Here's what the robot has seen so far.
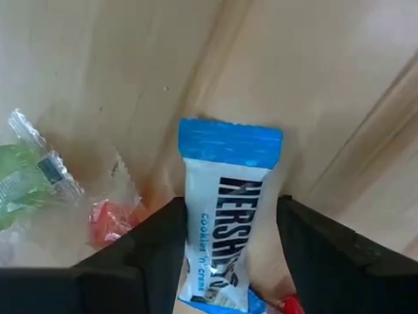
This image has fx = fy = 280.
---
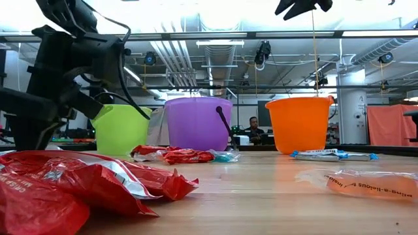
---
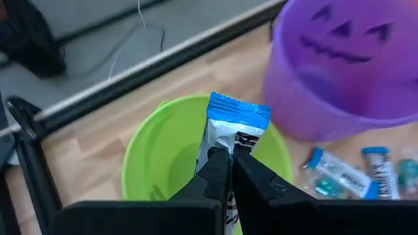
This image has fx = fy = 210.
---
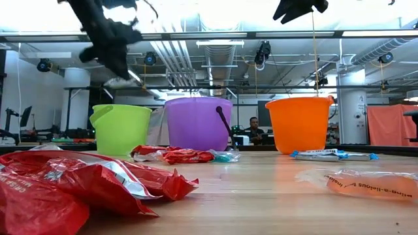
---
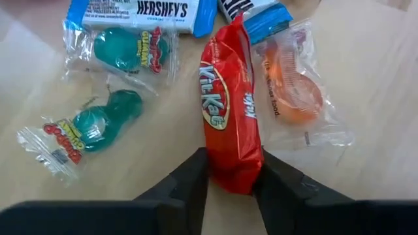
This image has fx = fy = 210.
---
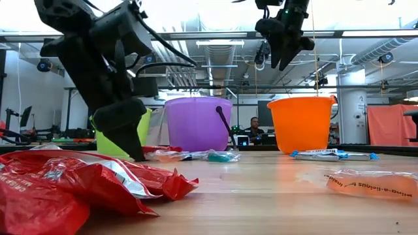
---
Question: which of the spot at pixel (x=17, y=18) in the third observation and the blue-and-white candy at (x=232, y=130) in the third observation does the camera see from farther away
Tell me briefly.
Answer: That's the spot at pixel (x=17, y=18) in the third observation.

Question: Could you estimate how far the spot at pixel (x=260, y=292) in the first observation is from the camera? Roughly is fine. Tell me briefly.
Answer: 0.14 m, roughly.

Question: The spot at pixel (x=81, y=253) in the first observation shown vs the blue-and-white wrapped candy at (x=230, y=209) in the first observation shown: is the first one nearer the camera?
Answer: Nope.

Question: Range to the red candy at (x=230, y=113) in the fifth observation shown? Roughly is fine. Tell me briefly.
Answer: Somewhere near 0.09 m.

